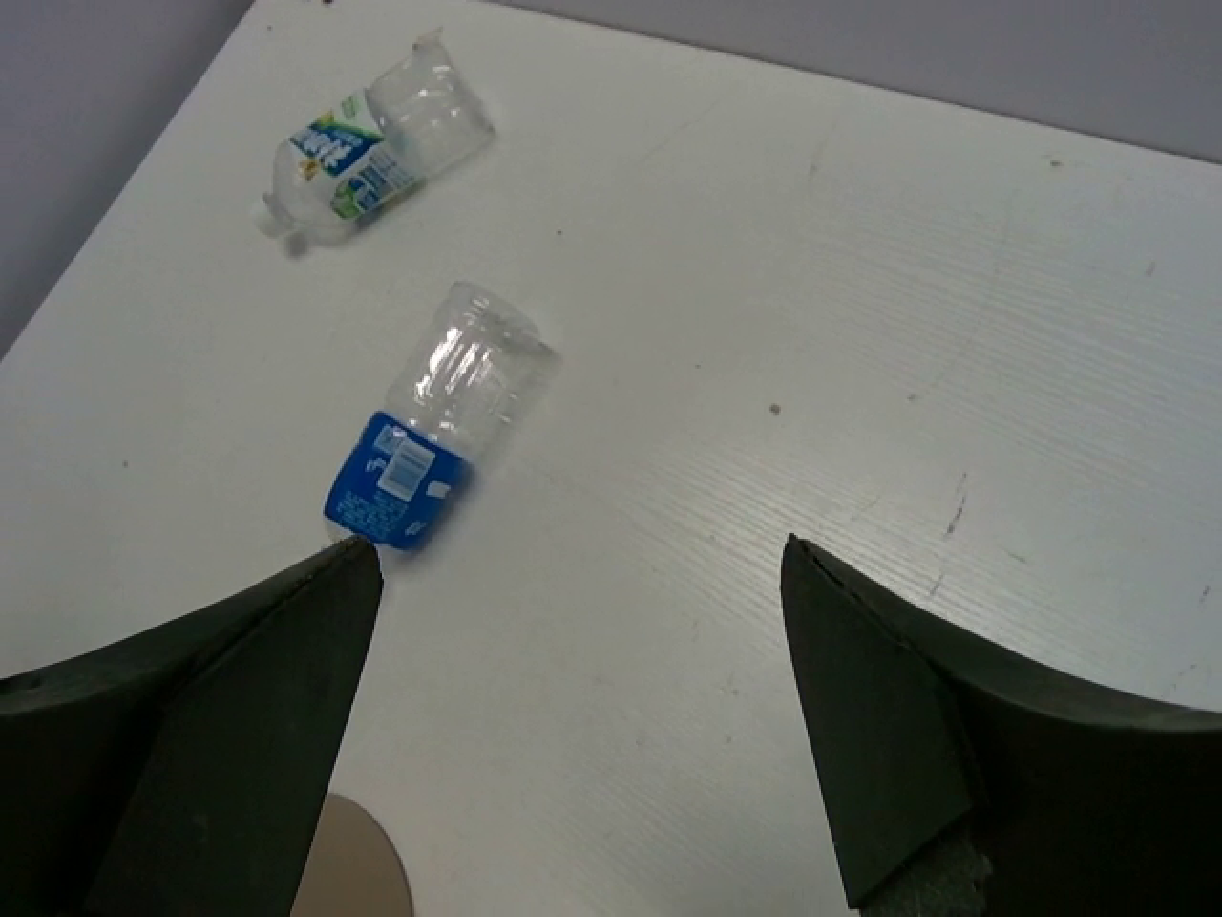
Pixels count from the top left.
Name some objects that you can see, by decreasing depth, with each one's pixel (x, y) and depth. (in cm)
- clear plastic bottle: [421, 119], 54.2 cm
- clear plastic bottle: [480, 360], 50.1 cm
- brown round object: [354, 868], 43.1 cm

